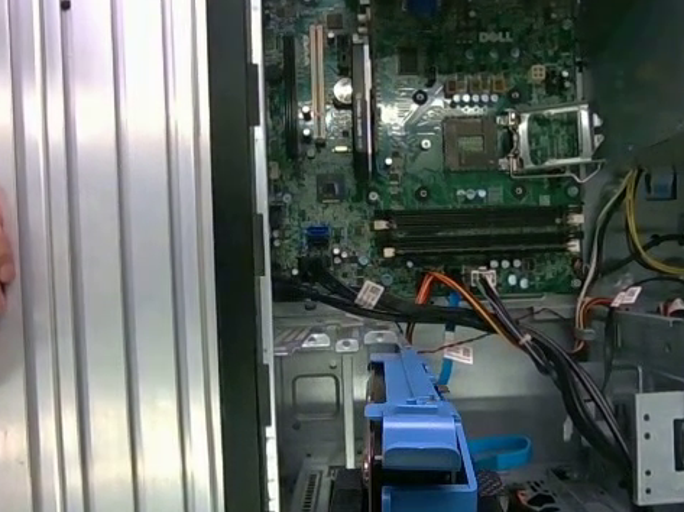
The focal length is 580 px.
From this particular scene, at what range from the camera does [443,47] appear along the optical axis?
17.75 inches

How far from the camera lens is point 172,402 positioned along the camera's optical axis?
1.521ft

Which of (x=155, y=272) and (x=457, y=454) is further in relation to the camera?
(x=155, y=272)

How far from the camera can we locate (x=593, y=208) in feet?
1.484

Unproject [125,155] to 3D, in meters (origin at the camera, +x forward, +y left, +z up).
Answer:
(0.472, 0.173, 0.080)

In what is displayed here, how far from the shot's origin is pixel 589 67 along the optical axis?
0.442m

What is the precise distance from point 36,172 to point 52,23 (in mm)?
120

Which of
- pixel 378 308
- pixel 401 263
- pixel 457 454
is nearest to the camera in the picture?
pixel 457 454

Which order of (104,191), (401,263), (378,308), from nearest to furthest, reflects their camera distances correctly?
(378,308), (401,263), (104,191)

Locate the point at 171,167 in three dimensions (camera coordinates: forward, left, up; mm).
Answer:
(471, 136, 71)

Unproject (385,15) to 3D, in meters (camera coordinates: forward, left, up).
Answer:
(0.454, -0.035, 0.189)

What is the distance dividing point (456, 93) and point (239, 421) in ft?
0.984

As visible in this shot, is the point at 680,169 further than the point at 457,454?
Yes

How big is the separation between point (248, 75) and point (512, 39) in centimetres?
25.1

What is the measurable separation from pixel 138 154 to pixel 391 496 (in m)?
0.415

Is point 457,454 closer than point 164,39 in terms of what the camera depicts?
Yes

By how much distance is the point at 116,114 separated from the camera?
1.554ft

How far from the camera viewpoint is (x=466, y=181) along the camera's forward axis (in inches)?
17.59

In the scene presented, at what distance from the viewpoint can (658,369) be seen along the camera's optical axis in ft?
1.090

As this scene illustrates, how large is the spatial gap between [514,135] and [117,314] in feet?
1.130

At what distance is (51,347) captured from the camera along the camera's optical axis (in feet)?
1.535

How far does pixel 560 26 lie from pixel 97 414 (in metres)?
0.481

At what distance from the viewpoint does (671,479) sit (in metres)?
0.294
